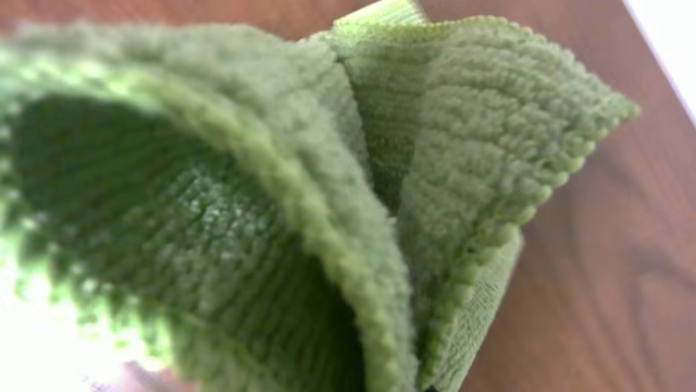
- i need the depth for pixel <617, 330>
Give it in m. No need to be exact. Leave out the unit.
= 0.20
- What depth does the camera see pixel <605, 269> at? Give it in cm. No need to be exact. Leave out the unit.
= 19
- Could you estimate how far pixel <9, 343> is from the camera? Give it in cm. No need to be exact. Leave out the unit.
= 12
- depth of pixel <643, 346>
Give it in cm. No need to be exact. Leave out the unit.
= 20
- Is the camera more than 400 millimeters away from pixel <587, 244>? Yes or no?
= No
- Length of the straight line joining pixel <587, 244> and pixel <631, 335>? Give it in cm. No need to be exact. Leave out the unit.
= 6
